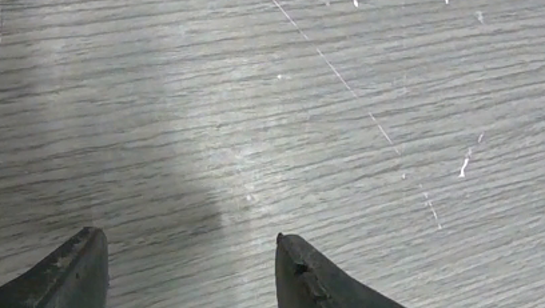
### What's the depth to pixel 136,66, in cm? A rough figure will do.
15 centimetres

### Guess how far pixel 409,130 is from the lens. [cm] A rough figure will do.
19 centimetres

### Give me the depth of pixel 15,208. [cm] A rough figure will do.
14 centimetres

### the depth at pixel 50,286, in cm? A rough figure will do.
10 centimetres

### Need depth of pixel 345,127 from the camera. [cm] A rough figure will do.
18 centimetres

